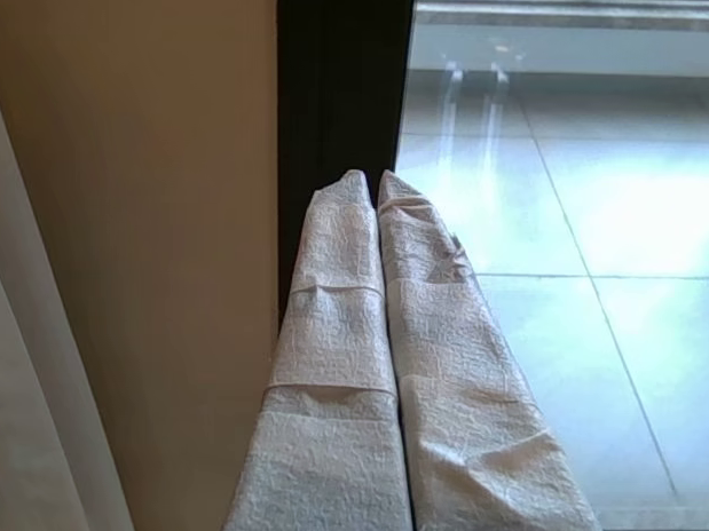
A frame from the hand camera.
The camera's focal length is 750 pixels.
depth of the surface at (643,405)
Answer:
About 121.2 cm.
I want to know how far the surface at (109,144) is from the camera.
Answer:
About 55.3 cm.
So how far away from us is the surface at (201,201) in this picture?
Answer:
About 59.3 cm.
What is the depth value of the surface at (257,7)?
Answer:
About 49.1 cm.
